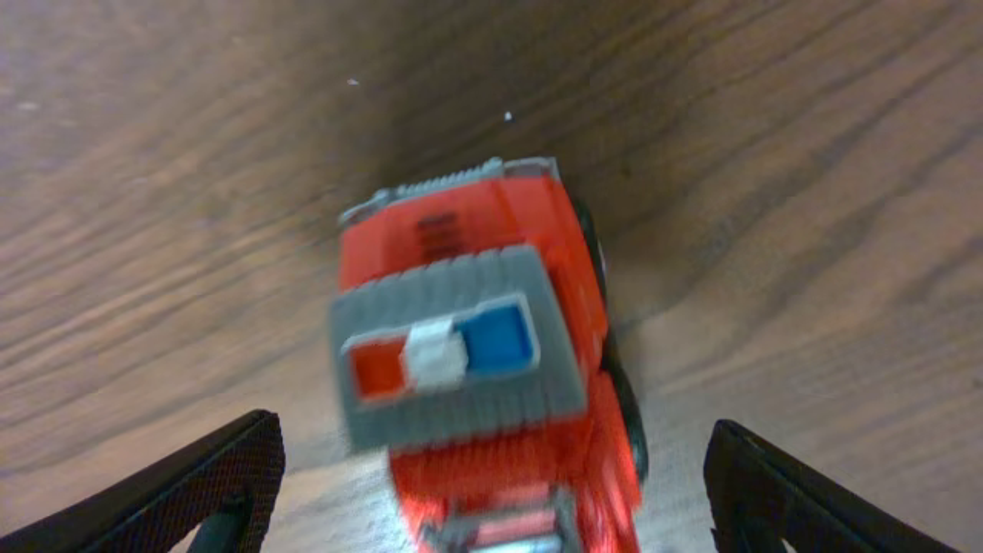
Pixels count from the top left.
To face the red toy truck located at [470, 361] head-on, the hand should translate 0 in left and 1 in up.
